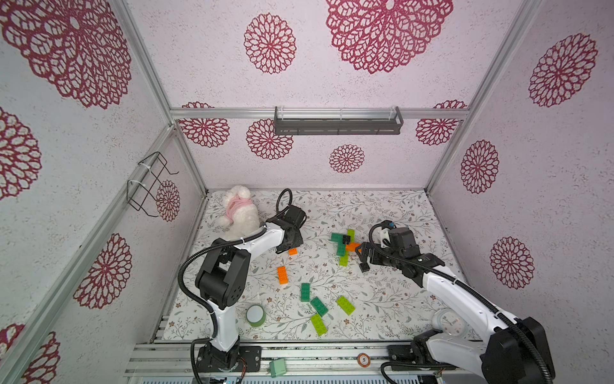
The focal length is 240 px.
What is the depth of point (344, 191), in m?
1.243
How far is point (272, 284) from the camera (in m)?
0.918
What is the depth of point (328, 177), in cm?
123.3
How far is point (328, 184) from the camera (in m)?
1.266
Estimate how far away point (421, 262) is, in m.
0.601
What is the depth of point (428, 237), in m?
1.061
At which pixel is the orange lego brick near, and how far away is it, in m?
(282, 271), 0.937 m
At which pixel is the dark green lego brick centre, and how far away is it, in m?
(338, 238), 1.011 m
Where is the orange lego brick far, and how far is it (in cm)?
(351, 247), 97.7 cm
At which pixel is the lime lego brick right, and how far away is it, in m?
(351, 233), 1.035 m
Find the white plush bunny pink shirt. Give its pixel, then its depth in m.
(240, 218), 1.033 m
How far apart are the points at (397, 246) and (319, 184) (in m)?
0.673
